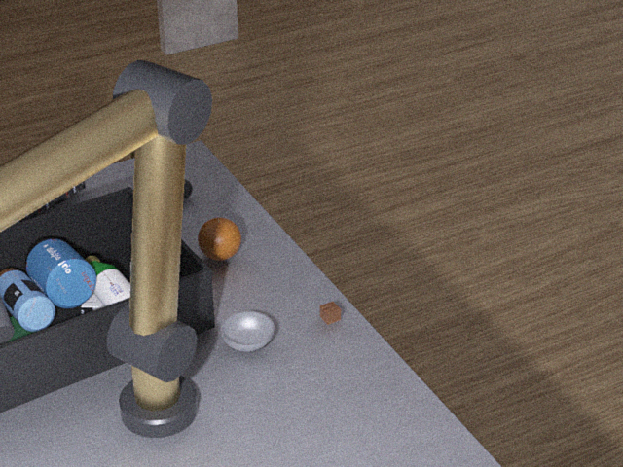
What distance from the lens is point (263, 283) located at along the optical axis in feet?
6.781

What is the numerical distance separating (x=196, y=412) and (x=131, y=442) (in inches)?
4.23

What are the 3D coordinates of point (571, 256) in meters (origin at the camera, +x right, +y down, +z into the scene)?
(0.777, 0.068, 3.500)

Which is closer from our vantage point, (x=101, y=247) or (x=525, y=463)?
(x=101, y=247)

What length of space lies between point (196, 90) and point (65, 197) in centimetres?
83.8

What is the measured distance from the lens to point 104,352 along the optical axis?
1858 mm

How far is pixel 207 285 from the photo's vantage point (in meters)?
1.911

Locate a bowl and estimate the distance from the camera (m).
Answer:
[247, 331], 1.952 m

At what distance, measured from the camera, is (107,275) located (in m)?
1.943

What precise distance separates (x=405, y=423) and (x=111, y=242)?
0.676m

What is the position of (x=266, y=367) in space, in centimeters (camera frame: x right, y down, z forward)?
(-7.3, 21.5, 188.5)

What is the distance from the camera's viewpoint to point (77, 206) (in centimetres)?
205.4

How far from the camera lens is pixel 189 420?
1768mm

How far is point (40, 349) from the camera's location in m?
1.782

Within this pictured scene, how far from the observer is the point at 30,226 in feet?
6.624

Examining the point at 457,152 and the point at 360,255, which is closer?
the point at 360,255

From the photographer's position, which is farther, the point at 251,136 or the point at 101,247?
the point at 251,136

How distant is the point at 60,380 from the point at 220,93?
261.6 cm
